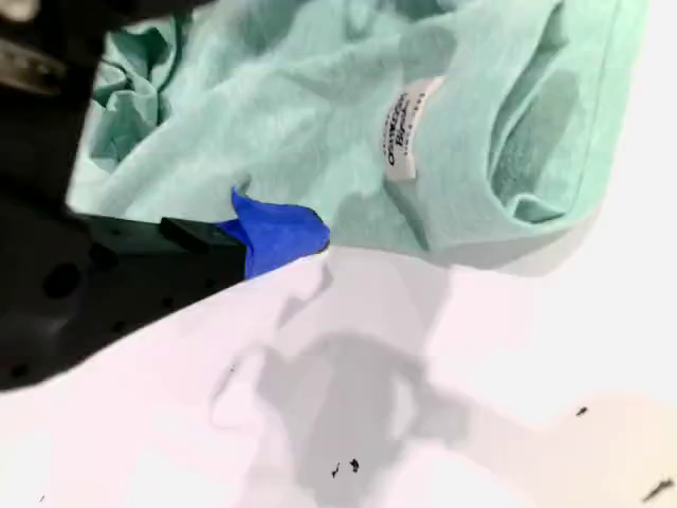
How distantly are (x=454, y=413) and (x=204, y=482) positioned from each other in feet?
0.358

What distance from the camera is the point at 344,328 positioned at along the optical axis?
0.456ft

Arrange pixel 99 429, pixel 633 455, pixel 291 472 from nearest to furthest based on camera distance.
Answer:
pixel 633 455
pixel 291 472
pixel 99 429

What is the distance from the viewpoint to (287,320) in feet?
0.505

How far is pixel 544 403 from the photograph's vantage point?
10.3 centimetres

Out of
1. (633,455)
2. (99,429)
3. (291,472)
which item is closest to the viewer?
(633,455)

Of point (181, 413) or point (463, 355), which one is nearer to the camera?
point (463, 355)

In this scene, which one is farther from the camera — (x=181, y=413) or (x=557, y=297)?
(x=181, y=413)

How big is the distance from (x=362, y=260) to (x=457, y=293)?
3.4 centimetres

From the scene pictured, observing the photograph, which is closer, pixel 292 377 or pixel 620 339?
pixel 620 339

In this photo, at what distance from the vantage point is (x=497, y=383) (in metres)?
0.109

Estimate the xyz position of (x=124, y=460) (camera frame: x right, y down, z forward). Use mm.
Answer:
(-102, 95, 194)

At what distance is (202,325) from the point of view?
0.180 meters

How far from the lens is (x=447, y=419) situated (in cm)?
11.5

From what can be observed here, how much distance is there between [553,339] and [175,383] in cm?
15.3

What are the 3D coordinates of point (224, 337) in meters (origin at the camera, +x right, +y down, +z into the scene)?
(-0.048, 0.032, 0.171)

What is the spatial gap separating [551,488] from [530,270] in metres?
0.053

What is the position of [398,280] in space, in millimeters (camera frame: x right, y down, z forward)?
(18, 7, 131)

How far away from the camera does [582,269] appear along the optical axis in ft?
0.336

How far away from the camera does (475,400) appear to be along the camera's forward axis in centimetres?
11.2

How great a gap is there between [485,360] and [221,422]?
0.352 feet

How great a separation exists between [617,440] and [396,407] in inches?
2.19

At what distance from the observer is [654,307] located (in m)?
0.093
